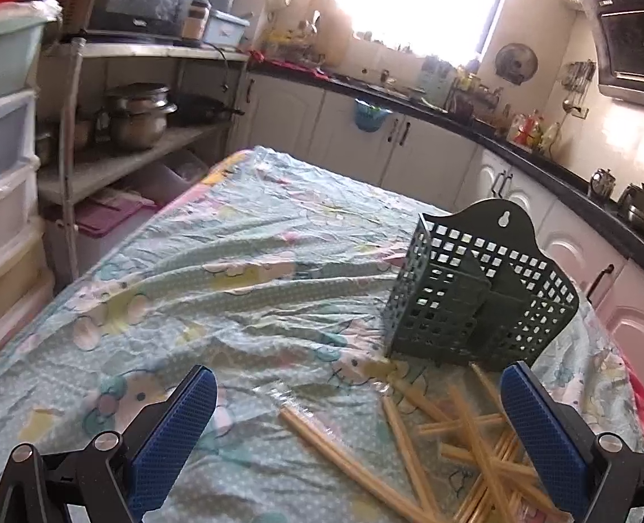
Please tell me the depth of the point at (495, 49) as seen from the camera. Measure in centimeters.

175.8

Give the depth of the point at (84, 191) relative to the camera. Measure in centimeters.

72.3

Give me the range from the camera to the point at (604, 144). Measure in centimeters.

125.6

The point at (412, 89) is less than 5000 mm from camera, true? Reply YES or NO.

YES

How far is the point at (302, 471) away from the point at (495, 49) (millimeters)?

2461

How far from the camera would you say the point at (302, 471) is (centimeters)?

20.1

